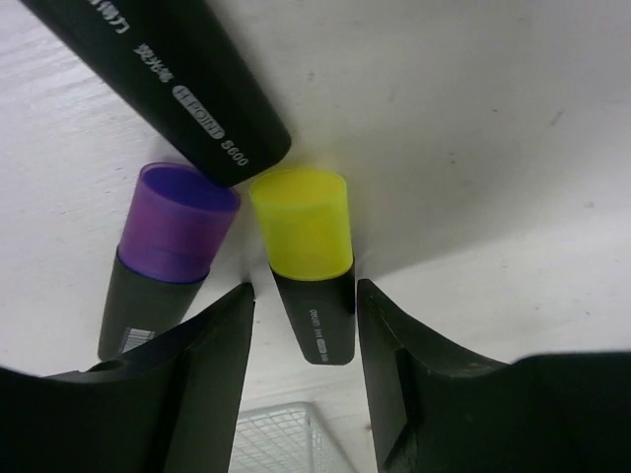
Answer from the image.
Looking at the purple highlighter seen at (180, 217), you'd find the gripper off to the right in this shot.
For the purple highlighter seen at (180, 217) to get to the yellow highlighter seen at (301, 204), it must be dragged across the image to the right.
